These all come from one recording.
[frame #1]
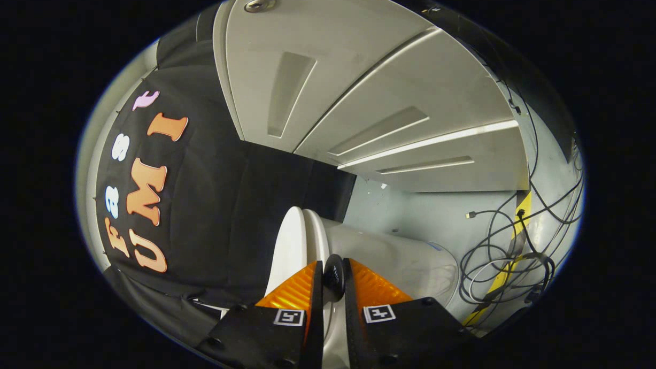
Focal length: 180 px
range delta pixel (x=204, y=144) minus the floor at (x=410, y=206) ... 14.9 centimetres
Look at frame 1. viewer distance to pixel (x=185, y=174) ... 75.8 centimetres
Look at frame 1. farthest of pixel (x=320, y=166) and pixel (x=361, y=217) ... pixel (x=320, y=166)
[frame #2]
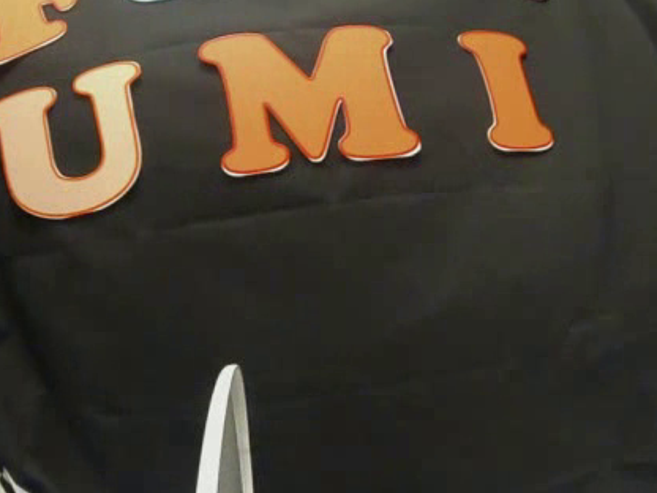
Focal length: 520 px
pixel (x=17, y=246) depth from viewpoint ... 99.5 centimetres
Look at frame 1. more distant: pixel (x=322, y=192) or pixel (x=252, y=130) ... pixel (x=322, y=192)
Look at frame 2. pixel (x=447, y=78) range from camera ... 106.9 centimetres
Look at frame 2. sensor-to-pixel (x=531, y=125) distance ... 109.5 centimetres
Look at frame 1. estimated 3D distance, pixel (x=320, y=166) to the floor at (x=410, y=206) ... 65.3 centimetres
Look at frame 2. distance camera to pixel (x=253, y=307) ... 101.6 centimetres
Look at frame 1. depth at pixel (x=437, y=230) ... 50.1 centimetres
